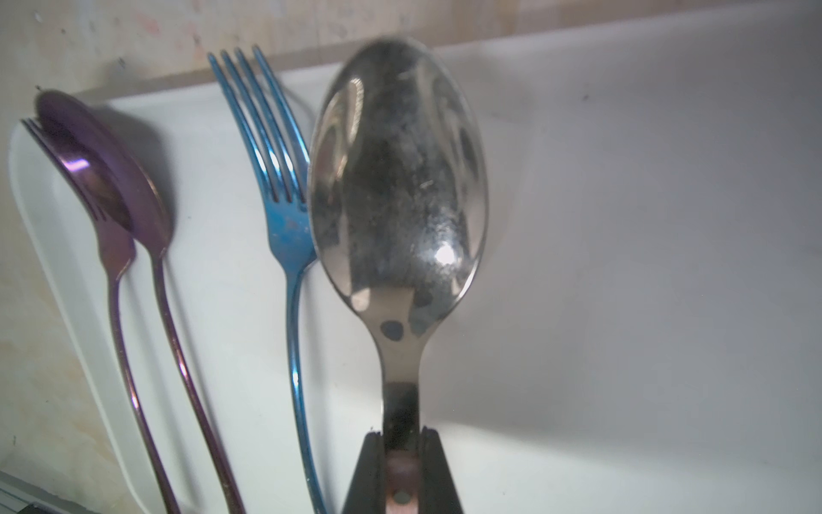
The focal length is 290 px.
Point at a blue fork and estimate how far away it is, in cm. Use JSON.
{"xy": [281, 183], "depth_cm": 9.2}
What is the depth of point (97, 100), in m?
0.109
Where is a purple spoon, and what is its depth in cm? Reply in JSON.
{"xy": [152, 222], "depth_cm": 10.7}
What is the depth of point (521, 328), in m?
0.085
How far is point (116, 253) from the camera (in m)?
0.123
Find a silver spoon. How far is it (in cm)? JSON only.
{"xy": [398, 184], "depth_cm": 7.0}
